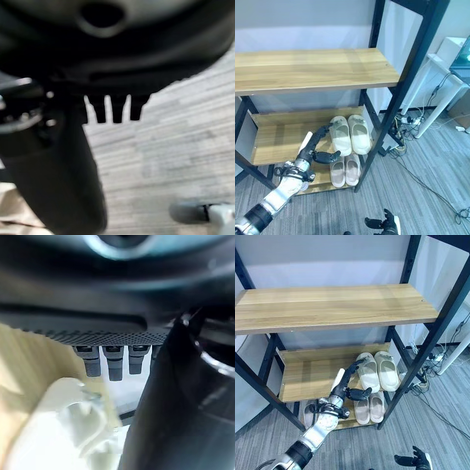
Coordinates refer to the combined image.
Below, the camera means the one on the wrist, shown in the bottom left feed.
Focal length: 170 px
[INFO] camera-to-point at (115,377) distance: 16.5 cm.
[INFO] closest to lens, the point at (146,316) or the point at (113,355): The point at (146,316).
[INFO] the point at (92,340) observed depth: 8.8 cm.
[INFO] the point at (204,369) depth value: 5.1 cm.
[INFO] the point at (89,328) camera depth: 7.3 cm.
